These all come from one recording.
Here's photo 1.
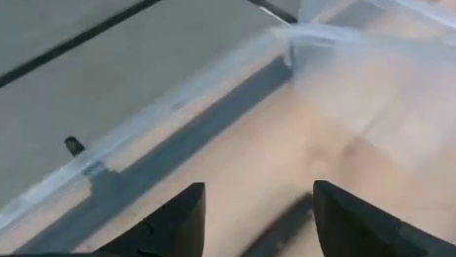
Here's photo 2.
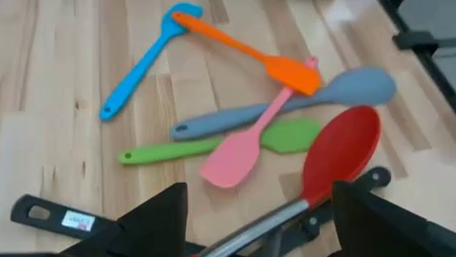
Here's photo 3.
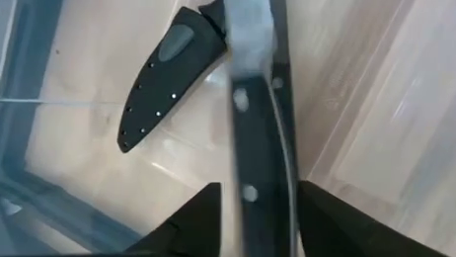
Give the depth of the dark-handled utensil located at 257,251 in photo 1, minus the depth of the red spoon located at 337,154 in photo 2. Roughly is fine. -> -0.05 metres
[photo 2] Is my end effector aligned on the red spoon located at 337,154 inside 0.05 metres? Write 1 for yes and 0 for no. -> 0
